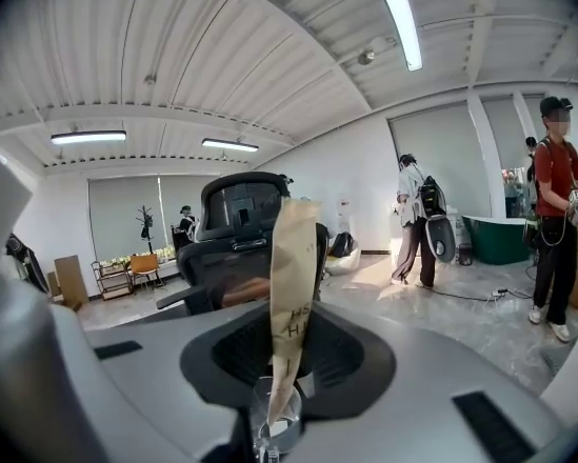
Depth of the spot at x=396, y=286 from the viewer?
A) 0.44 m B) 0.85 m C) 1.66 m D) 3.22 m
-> C
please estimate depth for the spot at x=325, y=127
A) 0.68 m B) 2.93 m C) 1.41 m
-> B
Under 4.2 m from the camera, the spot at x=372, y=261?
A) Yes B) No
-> A
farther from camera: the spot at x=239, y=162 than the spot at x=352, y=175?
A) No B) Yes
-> B
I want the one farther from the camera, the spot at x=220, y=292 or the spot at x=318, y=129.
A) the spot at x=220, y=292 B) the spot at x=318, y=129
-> B
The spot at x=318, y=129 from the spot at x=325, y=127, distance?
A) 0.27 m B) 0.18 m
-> B
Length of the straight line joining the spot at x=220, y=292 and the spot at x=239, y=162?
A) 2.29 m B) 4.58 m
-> B
